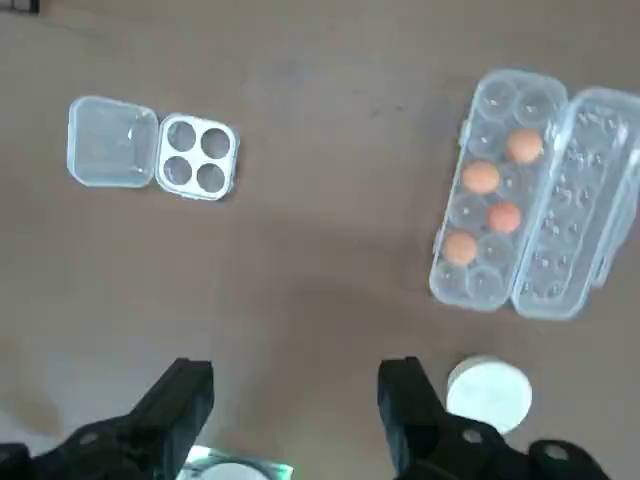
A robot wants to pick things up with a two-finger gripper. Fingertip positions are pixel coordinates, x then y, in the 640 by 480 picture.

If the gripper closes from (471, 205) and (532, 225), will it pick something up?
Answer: No

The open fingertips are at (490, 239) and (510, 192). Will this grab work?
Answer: Yes

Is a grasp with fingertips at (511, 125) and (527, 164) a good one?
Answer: Yes

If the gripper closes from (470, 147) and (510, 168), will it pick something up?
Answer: No

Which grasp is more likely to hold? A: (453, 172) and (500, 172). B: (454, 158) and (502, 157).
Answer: A

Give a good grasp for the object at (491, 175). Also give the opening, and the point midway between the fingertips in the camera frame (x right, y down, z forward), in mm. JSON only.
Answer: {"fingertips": [[472, 200], [482, 152]], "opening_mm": 63, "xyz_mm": [200, -88, 500]}

